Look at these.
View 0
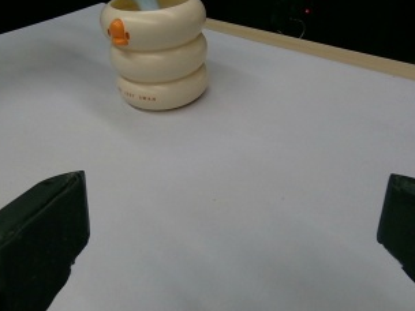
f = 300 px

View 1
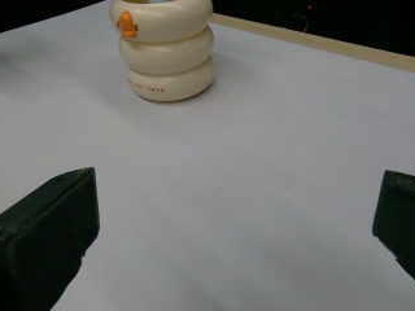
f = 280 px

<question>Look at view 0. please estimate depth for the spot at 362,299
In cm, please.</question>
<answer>Approx. 16.5 cm.</answer>
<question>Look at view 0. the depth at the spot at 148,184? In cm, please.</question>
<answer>Approx. 24.0 cm.</answer>
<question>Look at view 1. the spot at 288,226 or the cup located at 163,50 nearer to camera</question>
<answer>The spot at 288,226.</answer>
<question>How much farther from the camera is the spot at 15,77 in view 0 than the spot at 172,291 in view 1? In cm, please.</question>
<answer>23.5 cm.</answer>
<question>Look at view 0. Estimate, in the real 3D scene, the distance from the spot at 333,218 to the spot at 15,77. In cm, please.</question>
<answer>Approx. 42.8 cm.</answer>
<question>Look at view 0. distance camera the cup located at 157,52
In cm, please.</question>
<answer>Approx. 27.5 cm.</answer>
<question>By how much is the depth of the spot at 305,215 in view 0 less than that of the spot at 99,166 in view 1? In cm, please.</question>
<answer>3.6 cm.</answer>
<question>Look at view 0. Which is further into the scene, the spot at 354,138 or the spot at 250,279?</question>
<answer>The spot at 354,138.</answer>
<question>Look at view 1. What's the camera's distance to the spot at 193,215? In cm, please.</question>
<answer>Approx. 20.3 cm.</answer>
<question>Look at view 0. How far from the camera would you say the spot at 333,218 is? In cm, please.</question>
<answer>Approx. 20.6 cm.</answer>
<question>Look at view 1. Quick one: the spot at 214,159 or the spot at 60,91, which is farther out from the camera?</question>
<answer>The spot at 60,91.</answer>
